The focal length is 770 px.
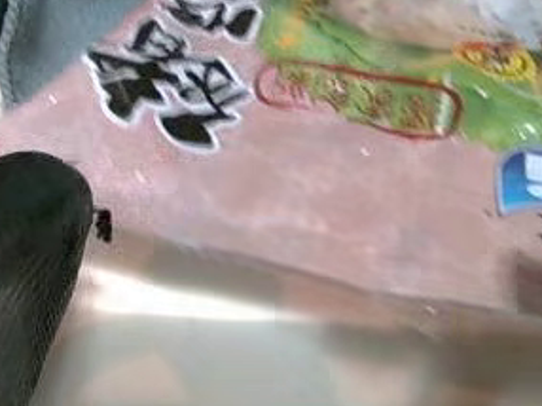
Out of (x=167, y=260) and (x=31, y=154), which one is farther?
(x=167, y=260)

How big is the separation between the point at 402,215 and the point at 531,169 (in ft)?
0.086

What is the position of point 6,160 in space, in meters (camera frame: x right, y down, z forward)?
(-0.032, -0.005, 0.093)

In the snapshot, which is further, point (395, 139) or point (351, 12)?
point (351, 12)

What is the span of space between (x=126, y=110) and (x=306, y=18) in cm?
5.3

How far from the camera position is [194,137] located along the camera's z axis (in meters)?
0.129

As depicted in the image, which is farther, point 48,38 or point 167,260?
point 48,38

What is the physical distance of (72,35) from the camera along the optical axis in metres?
0.181

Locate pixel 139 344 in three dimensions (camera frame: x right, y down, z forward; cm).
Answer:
(-2.1, 2.2, 12.4)

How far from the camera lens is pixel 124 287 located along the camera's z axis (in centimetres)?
12.5

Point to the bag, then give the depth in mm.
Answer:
(372, 59), 152 mm

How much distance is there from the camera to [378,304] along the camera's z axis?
0.121m

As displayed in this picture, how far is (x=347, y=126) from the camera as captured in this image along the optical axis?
135mm

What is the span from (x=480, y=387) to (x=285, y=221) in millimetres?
44

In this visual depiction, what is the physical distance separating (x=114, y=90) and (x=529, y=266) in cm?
7.5

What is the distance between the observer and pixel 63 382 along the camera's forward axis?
0.128m

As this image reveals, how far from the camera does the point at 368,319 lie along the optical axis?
0.124 metres

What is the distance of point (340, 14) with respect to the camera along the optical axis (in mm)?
166
